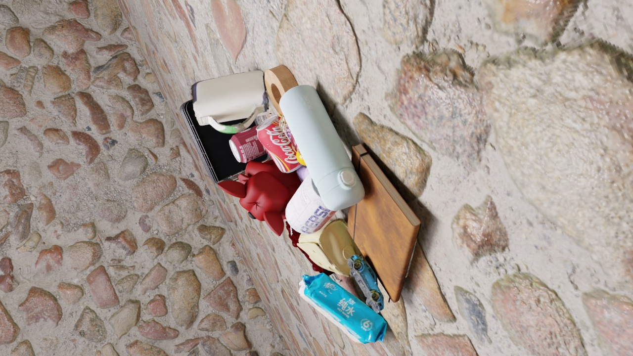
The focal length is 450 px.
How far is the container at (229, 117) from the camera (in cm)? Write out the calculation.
Opposite edges: (224, 76), (224, 180)
Actual size ≈ 24.5 cm
Apparent size = 180 − 76 = 104 px
Distance = focal length × actual size / apparent size = 450 × 24.5 / 104 = 106.0 cm
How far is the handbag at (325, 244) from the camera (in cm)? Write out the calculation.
Opposite edges: (324, 225), (350, 276)
Actual size ≈ 11.3 cm
Apparent size = √((350 − 324)² + (276 − 225)²) = 57 px
Distance = focal length × actual size / apparent size = 450 × 11.3 / 57 = 89.2 cm
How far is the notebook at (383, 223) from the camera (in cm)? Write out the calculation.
Opposite edges: (360, 144), (394, 302)
Actual size ≈ 25.9 cm
Apparent size = √((394 − 360)² + (302 − 144)²) = 162 px
Distance = focal length × actual size / apparent size = 450 × 25.9 / 162 = 71.9 cm
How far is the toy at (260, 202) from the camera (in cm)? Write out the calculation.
Opposite edges: (217, 184), (283, 230)
Actual size ≈ 16.4 cm
Apparent size = √((283 − 217)² + (230 − 184)²) = 80 px
Distance = focal length × actual size / apparent size = 450 × 16.4 / 80 = 92.2 cm
